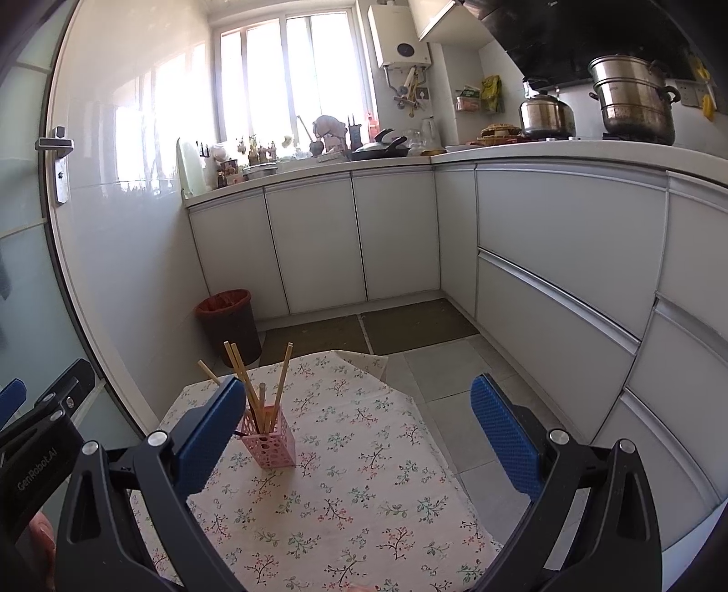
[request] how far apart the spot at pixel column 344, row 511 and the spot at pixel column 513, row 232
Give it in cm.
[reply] 83.9 cm
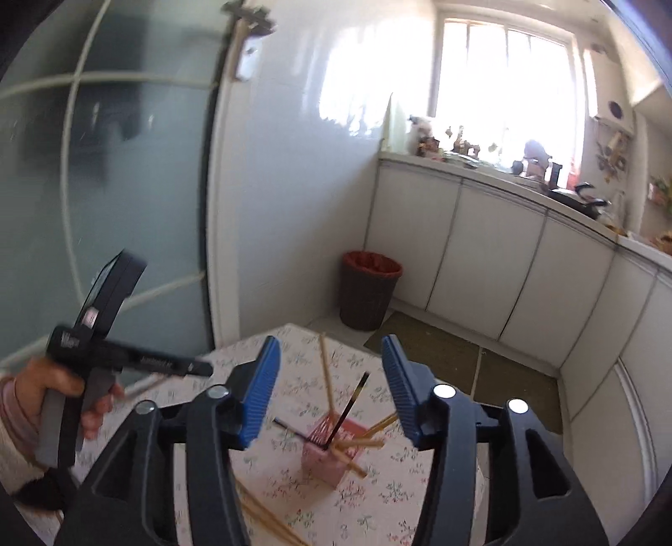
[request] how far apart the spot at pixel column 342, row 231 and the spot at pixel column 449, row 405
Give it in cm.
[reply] 105.3 cm
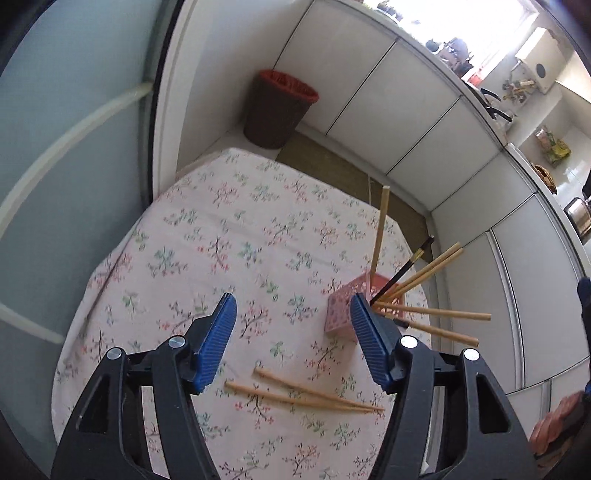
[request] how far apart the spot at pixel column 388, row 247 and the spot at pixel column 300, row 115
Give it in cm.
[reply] 65.1 cm
